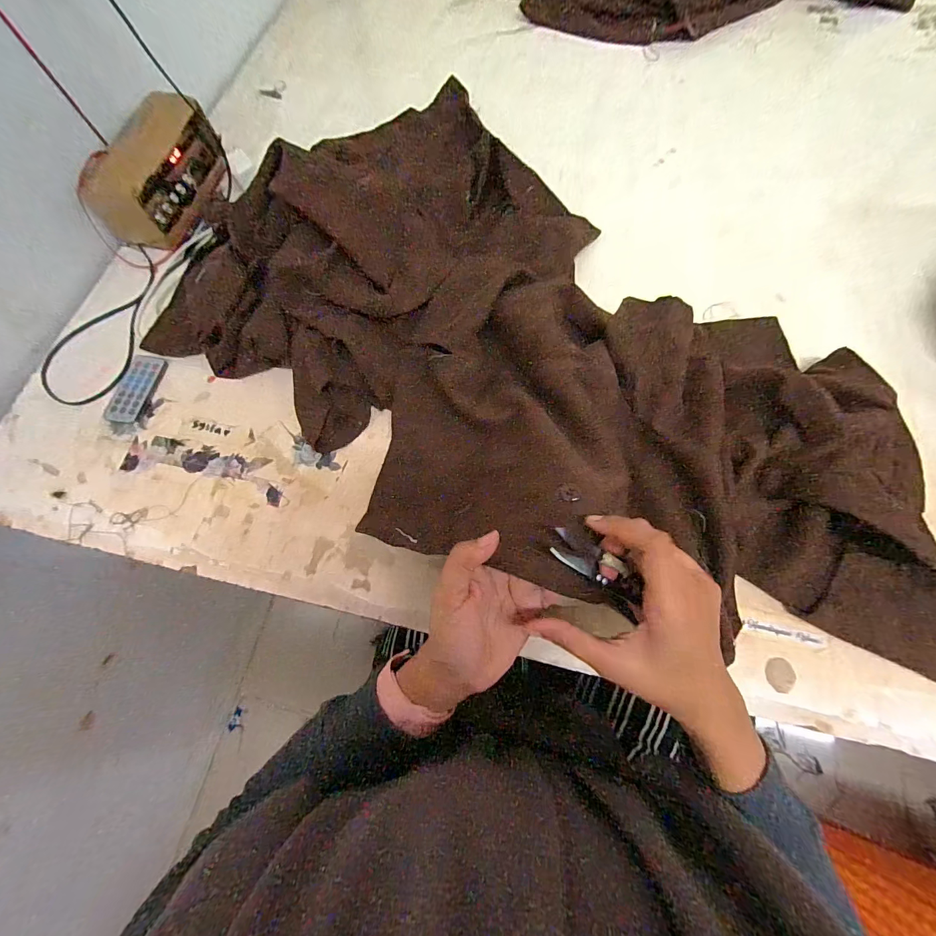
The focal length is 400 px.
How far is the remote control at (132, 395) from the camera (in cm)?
46.2
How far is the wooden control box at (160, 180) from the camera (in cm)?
52.1
